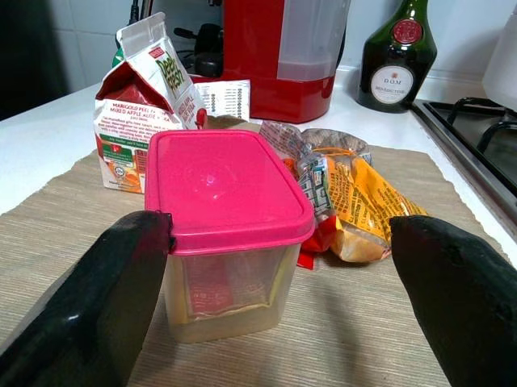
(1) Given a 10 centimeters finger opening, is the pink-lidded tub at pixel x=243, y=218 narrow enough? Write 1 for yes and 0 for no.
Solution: 1
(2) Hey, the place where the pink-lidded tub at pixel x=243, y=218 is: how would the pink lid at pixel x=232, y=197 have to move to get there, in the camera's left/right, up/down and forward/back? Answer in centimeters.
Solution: 0.5 centimeters to the right; 0.7 centimeters down; 1.1 centimeters back.
